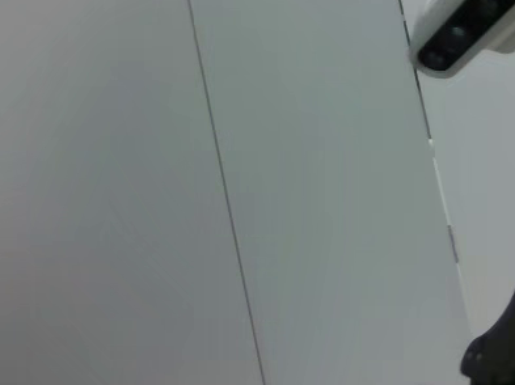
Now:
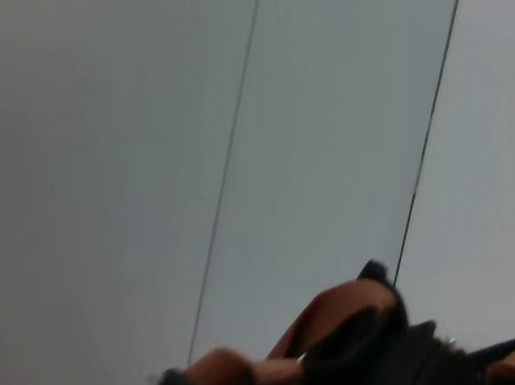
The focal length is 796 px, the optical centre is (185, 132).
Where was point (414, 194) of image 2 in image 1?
[455, 240]
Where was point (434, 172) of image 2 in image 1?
[464, 212]
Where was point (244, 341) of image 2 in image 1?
out of view
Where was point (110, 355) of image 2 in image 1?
out of view
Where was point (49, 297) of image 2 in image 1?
out of view
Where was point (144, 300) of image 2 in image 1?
out of view
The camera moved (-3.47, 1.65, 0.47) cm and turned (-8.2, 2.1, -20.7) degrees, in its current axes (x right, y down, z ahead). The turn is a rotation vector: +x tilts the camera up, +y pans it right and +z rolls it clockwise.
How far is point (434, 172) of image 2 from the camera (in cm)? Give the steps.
Match in image 1: (464, 212)
Lens distortion: small
Without the rotation = (464, 212) rotated by (8.2, -2.1, 20.7) degrees = (404, 186)
Disparity in x = 404 - 434 = -30 px
Pixels from centre = 404 - 185 = 219 px
Depth = (focal length × move right - pixels from centre × move ahead) / disparity = (796 × (-3.47) - 219 × 0.47) / (-30) = (-2762.12 - 102.93) / (-30) = -2865.05 / (-30) = 95.5 cm
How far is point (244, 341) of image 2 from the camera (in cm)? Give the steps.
Match in image 1: out of view, so can't triangulate
Estimated depth ≈ 74.8 cm
